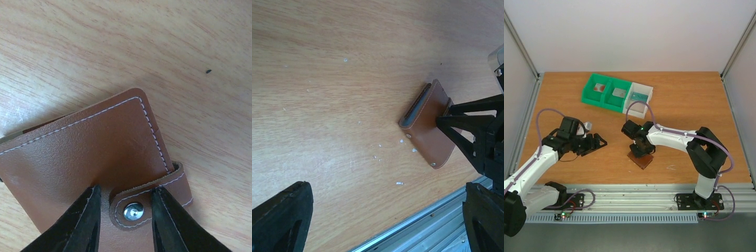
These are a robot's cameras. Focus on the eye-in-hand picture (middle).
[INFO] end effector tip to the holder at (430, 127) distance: 18cm
